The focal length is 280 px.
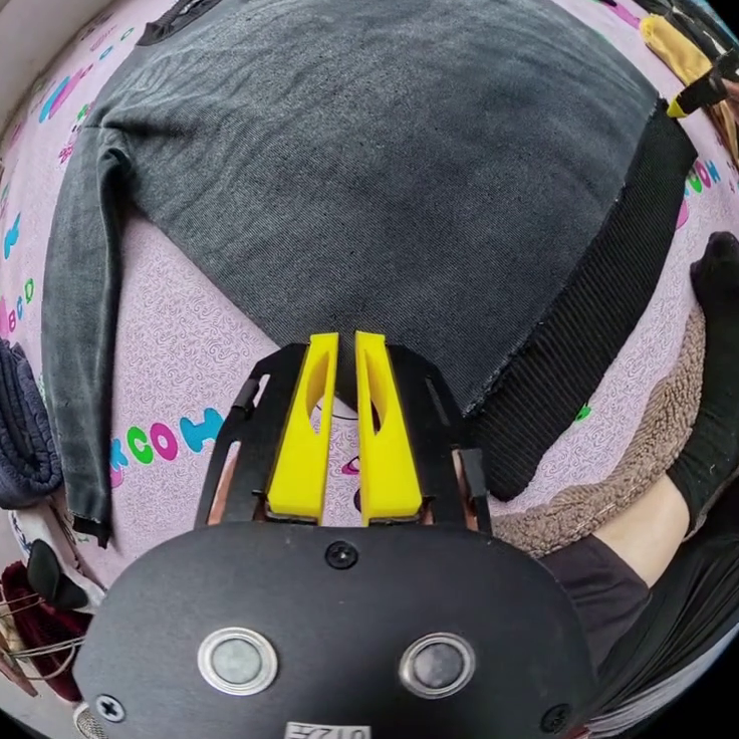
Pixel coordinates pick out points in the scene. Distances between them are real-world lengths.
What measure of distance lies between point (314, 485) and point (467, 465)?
0.141 ft

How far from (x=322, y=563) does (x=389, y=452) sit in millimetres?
37

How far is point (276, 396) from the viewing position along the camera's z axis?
0.296 ft

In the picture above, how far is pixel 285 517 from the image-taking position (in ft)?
0.209

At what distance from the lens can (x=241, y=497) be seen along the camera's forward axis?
6.2cm

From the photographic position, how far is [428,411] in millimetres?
91

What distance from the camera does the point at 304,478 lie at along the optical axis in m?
0.070

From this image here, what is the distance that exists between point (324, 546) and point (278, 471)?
0.026 metres

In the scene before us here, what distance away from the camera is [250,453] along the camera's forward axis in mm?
73

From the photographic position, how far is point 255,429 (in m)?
0.079

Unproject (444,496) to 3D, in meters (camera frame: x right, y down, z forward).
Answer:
(0.020, 0.033, 0.069)

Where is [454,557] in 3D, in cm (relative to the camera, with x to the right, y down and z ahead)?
(1.9, 4.0, 5.1)

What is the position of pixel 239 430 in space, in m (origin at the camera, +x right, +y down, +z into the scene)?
(-0.039, 0.019, 0.078)

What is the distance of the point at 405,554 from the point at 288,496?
3.1 centimetres

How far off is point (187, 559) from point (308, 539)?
0.026 meters

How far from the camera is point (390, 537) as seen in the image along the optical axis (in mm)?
54

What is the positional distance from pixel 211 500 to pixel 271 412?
33 mm

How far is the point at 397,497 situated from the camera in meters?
0.069
